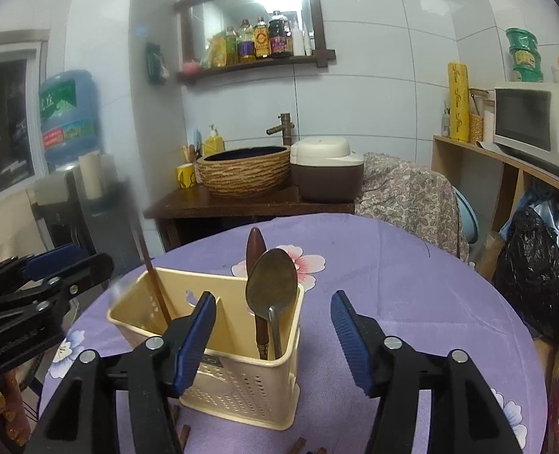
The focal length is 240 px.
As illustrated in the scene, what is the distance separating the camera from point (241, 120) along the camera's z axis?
1108 mm

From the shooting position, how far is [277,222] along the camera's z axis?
57.1cm

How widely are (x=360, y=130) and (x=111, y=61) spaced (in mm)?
1171

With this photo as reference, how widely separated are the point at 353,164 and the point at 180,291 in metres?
0.611

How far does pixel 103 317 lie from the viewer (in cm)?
33.0

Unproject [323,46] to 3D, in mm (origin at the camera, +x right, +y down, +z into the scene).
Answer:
(203, -822, 874)

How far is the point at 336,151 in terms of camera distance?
0.666 meters

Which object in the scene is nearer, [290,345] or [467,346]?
[290,345]

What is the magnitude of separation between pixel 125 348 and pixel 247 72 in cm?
117.8

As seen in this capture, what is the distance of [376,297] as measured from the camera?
34.6 cm

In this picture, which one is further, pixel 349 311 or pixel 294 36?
pixel 294 36

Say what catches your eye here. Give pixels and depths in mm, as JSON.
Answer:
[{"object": "metal spoon", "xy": [271, 279], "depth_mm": 160}, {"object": "purple floral tablecloth", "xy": [411, 295], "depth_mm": 337}, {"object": "wooden handle", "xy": [256, 247], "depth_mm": 159}, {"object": "cream plastic utensil holder", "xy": [233, 378], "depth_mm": 133}]

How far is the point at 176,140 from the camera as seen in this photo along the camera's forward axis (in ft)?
3.545

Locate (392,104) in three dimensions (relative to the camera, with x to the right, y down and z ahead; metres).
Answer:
(0.540, -0.586, 0.967)

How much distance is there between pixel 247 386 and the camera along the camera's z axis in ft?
0.448

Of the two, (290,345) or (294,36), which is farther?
(294,36)

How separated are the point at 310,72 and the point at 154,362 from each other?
1.198m

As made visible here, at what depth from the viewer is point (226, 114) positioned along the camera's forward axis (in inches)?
43.33
